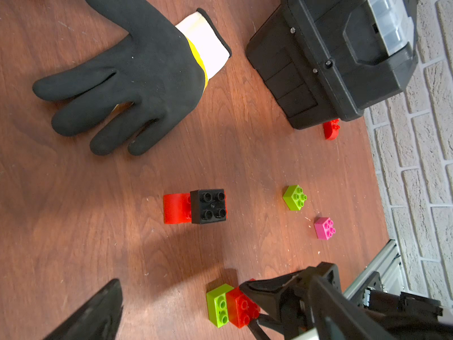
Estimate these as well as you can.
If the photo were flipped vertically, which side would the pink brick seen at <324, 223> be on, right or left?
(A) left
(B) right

B

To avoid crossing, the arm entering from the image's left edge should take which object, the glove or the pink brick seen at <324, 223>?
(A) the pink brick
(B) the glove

B

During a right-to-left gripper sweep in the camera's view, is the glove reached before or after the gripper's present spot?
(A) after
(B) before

A

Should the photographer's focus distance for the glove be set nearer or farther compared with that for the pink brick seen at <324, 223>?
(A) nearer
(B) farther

A

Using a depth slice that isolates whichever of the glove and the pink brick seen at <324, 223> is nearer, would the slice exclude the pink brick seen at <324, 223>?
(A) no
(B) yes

B

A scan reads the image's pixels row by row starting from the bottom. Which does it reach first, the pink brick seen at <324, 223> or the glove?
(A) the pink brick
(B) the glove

A

